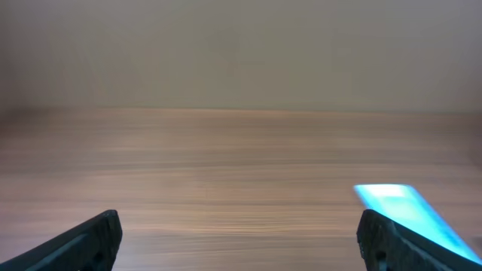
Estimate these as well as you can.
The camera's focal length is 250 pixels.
> need to line the fingers up with the phone at <394, 199>, which way, left or right?
Right.
> Along the approach direction, how far must the gripper still advance to reach the phone at <394, 199>?
About 0.198 metres.
